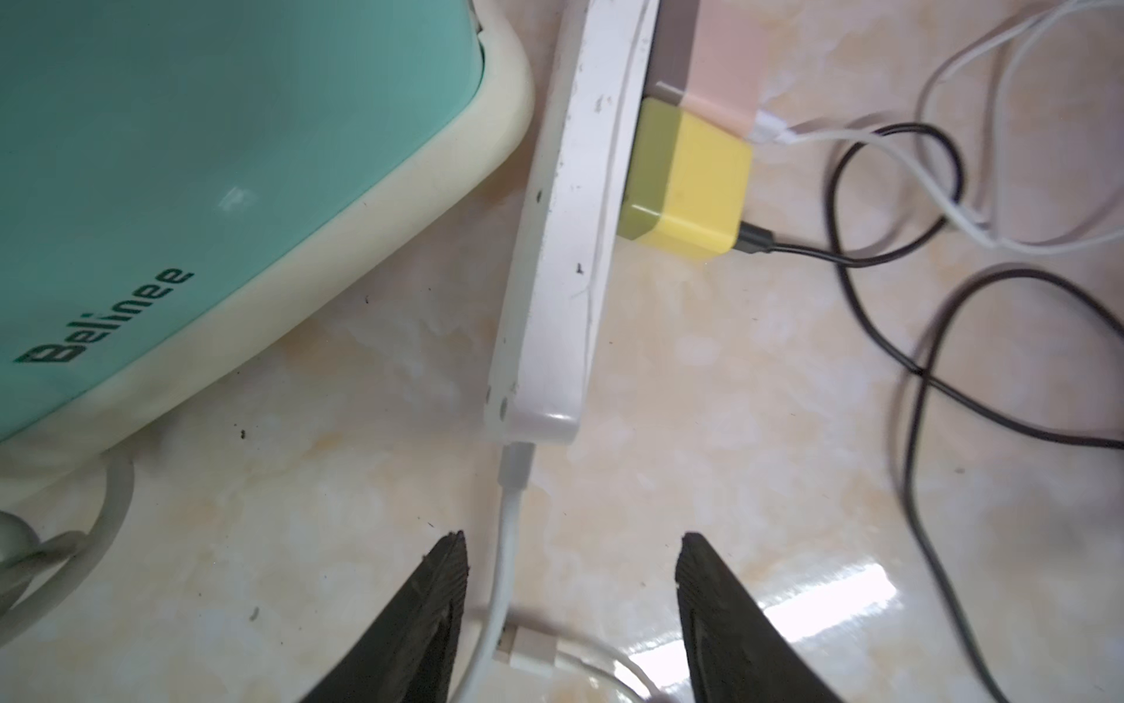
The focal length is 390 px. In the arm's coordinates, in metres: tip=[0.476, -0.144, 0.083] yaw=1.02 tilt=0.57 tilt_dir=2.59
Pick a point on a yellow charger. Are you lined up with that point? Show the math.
Yellow charger: pixel (688, 167)
Where the gripper would land: (567, 488)
Error right in the image ≈ 0.043 m
Error up in the image ≈ 0.108 m
Image right, in the arm's axes = (cos(yaw), sin(yaw)) = (cos(1.02), sin(1.02)) = (0.523, 0.852)
Image up, in the arm's axes = (-sin(yaw), cos(yaw)) = (-0.852, 0.523)
Move = error right * image right + error up * image up = 0.043 * (0.523, 0.852) + 0.108 * (-0.852, 0.523) = (-0.070, 0.093) m
New position = tip + move = (0.476, -0.144) + (-0.070, 0.093) = (0.406, -0.051) m
Length of the move = sqrt((-0.070)^2 + 0.093^2) = 0.116 m
Lined up (within 0.02 m)? 0.116 >= 0.02, so no
